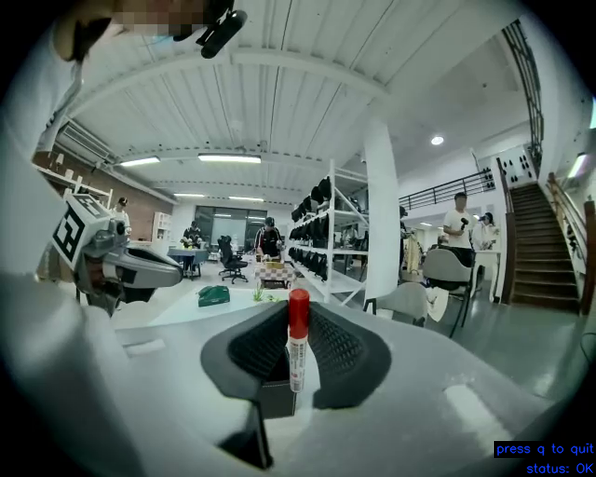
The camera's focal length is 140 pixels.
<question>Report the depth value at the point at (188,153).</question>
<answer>It's roughly 2.18 meters from the lens.</answer>
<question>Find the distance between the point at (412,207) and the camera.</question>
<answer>Somewhere near 5.01 meters.</answer>
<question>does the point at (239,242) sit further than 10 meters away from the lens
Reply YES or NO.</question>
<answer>NO</answer>
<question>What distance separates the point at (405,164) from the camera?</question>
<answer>4.99 meters or so.</answer>
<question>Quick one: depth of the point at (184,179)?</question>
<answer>Somewhere near 3.54 meters.</answer>
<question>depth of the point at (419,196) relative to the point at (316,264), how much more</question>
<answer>The point at (419,196) is farther by 3.20 meters.</answer>
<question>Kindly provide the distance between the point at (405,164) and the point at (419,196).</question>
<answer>It comes to 1.55 meters.</answer>
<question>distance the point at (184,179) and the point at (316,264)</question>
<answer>4.71 meters or so.</answer>
